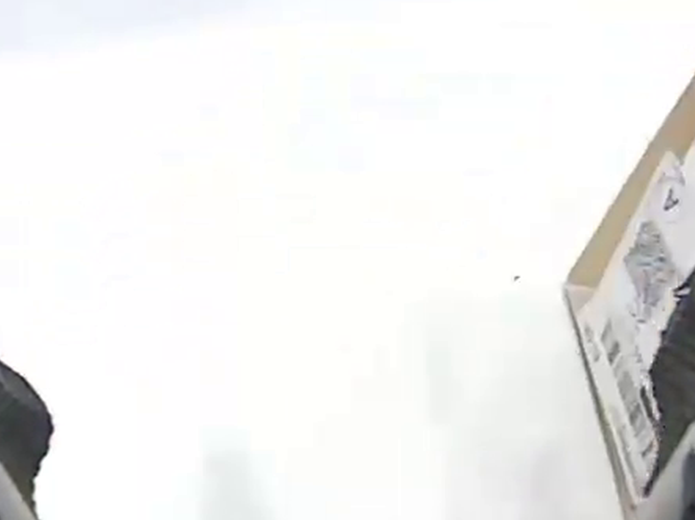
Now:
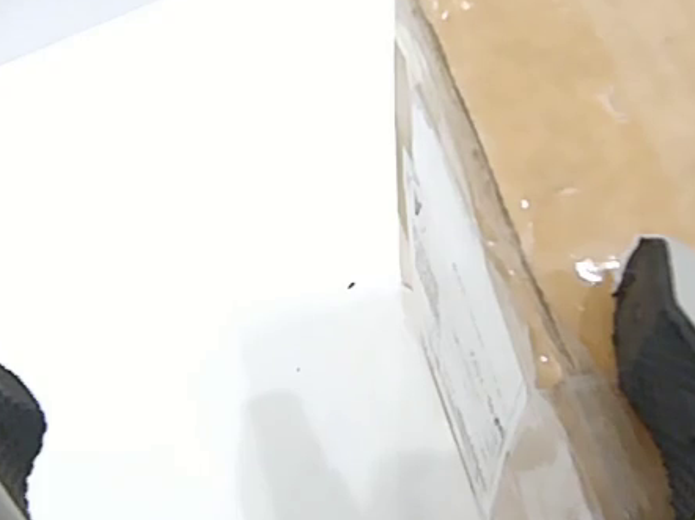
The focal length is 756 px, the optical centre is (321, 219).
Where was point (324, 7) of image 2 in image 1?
[509, 37]
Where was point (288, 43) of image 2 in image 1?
[475, 60]
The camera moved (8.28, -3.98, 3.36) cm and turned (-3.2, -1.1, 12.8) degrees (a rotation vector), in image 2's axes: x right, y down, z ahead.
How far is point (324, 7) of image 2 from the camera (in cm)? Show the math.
Same point in image 1: (509, 37)
Lens distortion: small
Without the rotation = (509, 37) rotated by (3.2, 1.1, -12.8) degrees = (477, -49)
Parallax in x = 477 - 324 = 153 px
Pixels from centre = 477 - 321 = 156 px
Depth = (focal length · move right - pixels from centre · move ahead) / parallax = (756 · 8.28 - 156 · 3.36) / 153 = (6259.68 - 524.16) / 153 = 5735.52 / 153 = 37.5 cm
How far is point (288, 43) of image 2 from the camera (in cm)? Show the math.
Same point in image 1: (475, 60)
Lens distortion: small
Without the rotation = (475, 60) rotated by (3.2, 1.1, -12.8) degrees = (448, -18)
Parallax in x = 448 - 288 = 160 px
Pixels from centre = 448 - 321 = 127 px
Depth = (focal length · move right - pixels from centre · move ahead) / parallax = (756 · 8.28 - 127 · 3.36) / 160 = (6259.68 - 426.72) / 160 = 5832.96 / 160 = 36.5 cm
